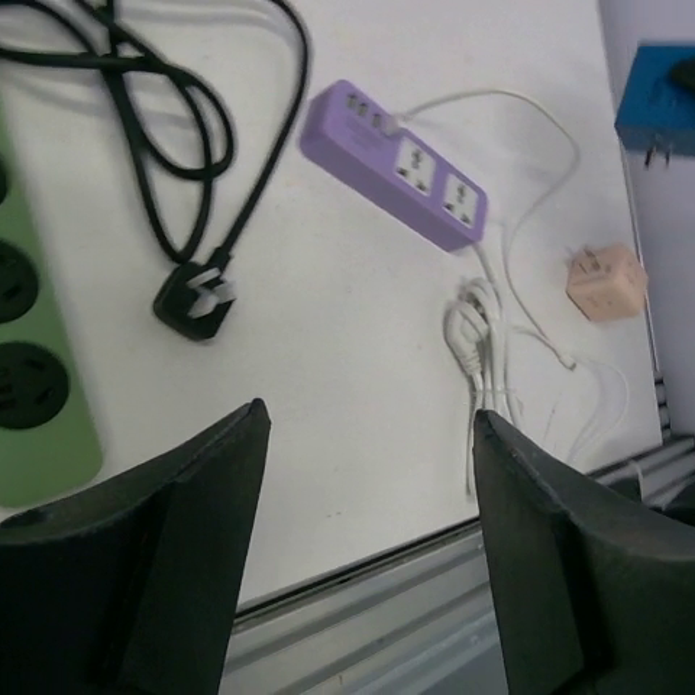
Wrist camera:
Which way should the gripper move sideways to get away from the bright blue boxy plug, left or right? left
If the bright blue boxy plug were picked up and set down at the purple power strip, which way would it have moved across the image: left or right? left
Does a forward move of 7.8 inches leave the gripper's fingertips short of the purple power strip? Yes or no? yes
